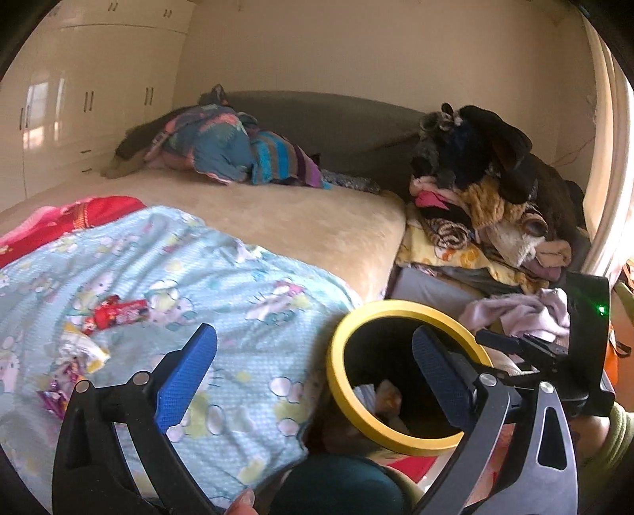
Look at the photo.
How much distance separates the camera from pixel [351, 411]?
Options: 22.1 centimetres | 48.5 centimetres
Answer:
22.1 centimetres
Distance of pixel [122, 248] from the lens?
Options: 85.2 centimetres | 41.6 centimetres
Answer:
41.6 centimetres
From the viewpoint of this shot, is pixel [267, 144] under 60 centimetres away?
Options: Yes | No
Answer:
No
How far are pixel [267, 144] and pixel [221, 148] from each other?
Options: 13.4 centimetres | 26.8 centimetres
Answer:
26.8 centimetres
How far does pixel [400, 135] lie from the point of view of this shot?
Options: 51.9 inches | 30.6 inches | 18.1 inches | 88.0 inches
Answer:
51.9 inches
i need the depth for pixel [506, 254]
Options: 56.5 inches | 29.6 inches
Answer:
29.6 inches
